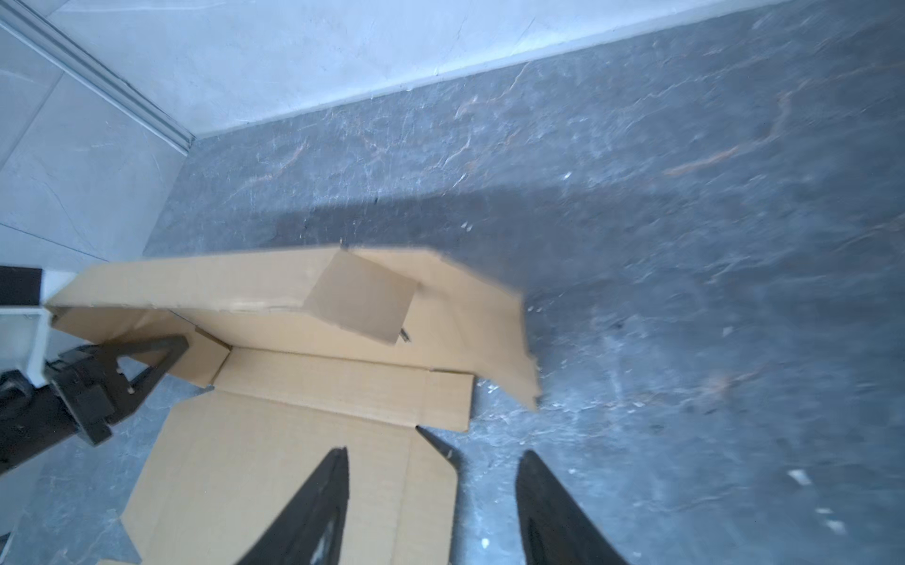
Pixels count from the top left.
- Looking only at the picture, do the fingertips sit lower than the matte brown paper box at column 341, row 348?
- Yes.
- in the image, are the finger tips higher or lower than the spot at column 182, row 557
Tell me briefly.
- In the image, the finger tips appear higher than the spot at column 182, row 557.
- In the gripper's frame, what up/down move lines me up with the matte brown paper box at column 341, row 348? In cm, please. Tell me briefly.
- Move the gripper 10.8 centimetres down.
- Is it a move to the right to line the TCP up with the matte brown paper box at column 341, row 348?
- No.
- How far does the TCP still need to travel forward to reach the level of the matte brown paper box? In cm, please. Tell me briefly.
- 19.4 centimetres along the approach axis.
